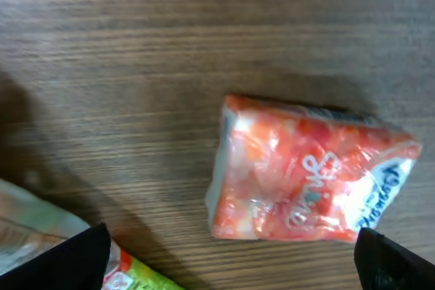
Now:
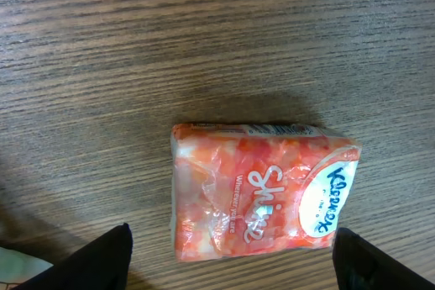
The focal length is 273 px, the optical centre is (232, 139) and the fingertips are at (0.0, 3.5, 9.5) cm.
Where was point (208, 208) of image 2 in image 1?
[256, 186]
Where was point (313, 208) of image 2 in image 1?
[360, 202]
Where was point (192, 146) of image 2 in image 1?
[251, 120]
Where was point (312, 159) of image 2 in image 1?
[371, 150]
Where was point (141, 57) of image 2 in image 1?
[205, 18]
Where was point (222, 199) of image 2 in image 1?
[272, 179]
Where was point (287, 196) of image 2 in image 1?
[338, 185]
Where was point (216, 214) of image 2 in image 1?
[262, 194]
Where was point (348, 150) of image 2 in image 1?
[408, 146]
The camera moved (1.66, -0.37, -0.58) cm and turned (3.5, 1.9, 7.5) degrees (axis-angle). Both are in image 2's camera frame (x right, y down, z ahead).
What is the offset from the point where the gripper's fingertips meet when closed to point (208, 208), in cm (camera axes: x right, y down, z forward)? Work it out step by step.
Match in image 1: (256, 186)
Lens distortion: small
Without the rotation = (256, 186) rotated by (-3.5, -1.9, -7.5) degrees = (254, 200)
Shift in x = 254 − 208 = 46 px
Pixels from centre = 254 − 232 = 22 px
Depth = (focal length × move right − pixels from centre × move ahead) ÷ shift = (273 × 1.66 − 22 × (-0.58)) ÷ 46 = (453.18 − (-12.76)) ÷ 46 = 465.94 ÷ 46 = 10.1 cm
Right of the camera = (x − centre x) × depth ÷ focal length = (208 − 232) × 10.1 ÷ 273 = -0.9 cm
Down from the camera = (y − centre y) × depth ÷ focal length = (208 − 139) × 10.1 ÷ 273 = 2.6 cm
From the fingertips = (right, down, depth) − fingertips = (-0.9, 2.6, 10.1) − (0.0, 3.5, 9.5) = (-0.9, -0.9, 0.6) cm
Would closing now pinch that exact spot? maybe
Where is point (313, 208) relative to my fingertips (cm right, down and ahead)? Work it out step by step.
Match in image 1: (360, 202)
Lens distortion: small
Without the rotation = (360, 202) rotated by (-3.5, -1.9, -7.5) degrees = (359, 202)
Shift in x = 359 − 313 = 46 px
Pixels from centre = 359 − 232 = 127 px
Depth = (focal length × move right − pixels from centre × move ahead) ÷ shift = (273 × 1.66 − 127 × (-0.58)) ÷ 46 = (453.18 − (-73.66)) ÷ 46 = 526.84 ÷ 46 = 11.5 cm
Right of the camera = (x − centre x) × depth ÷ focal length = (313 − 232) × 11.5 ÷ 273 = 3.4 cm
Down from the camera = (y − centre y) × depth ÷ focal length = (208 − 139) × 11.5 ÷ 273 = 2.9 cm
From the fingertips = (right, down, depth) − fingertips = (3.4, 2.9, 11.5) − (0.0, 3.5, 9.5) = (3.4, -0.6, 2.0) cm
Would closing now pinch that exact spot? no
